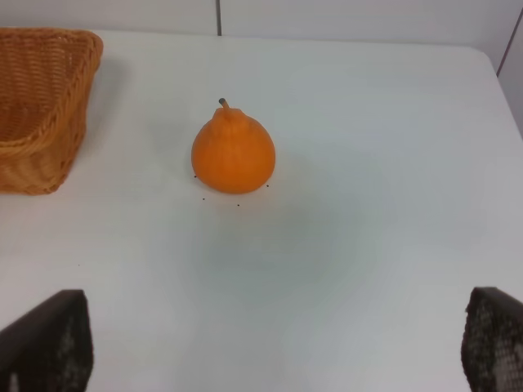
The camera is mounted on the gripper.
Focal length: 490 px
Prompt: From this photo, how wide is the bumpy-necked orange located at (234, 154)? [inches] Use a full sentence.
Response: The bumpy-necked orange located at (234, 154) measures 3.3 in across.

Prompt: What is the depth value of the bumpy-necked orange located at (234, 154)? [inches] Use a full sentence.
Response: From where the picture was taken, the bumpy-necked orange located at (234, 154) is about 18.2 in away.

